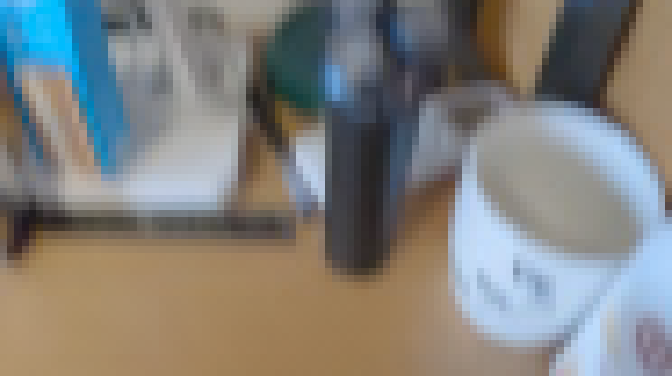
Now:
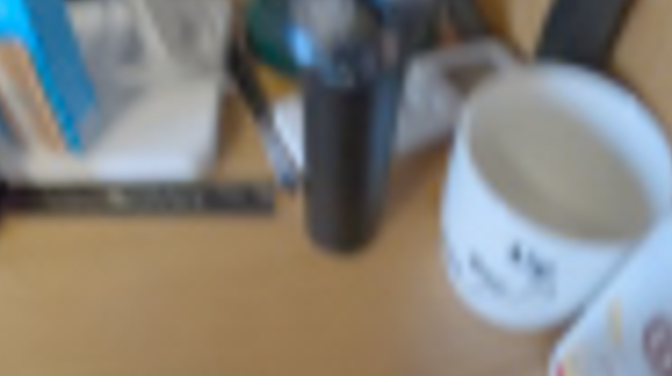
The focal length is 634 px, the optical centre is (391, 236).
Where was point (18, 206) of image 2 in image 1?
[49, 228]
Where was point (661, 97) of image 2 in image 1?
[647, 129]
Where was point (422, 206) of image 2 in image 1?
[430, 234]
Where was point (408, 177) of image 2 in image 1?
[417, 208]
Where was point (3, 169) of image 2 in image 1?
[36, 193]
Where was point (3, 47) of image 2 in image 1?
[47, 74]
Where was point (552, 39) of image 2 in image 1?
[549, 80]
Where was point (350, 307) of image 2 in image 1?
[365, 325]
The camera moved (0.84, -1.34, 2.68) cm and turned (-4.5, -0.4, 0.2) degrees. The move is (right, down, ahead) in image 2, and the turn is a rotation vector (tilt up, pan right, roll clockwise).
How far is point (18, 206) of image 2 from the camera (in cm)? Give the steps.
In image 1: (49, 228)
Lens distortion: too large to triangulate
Estimated depth ≈ 31.2 cm
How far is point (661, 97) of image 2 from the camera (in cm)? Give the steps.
In image 1: (647, 129)
Lens distortion: too large to triangulate
Estimated depth ≈ 26.7 cm
